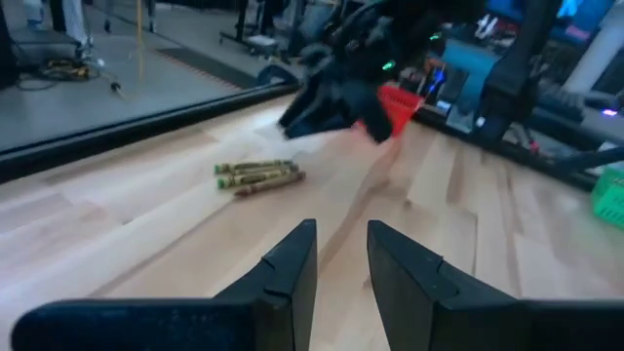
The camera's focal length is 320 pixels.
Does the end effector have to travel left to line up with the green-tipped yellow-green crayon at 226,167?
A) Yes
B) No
A

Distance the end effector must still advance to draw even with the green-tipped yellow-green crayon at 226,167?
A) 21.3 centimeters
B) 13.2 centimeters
A

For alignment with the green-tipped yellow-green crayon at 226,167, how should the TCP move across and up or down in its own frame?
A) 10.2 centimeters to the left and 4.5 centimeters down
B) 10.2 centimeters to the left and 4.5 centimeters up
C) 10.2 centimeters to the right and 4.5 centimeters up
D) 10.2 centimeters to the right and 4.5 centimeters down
A

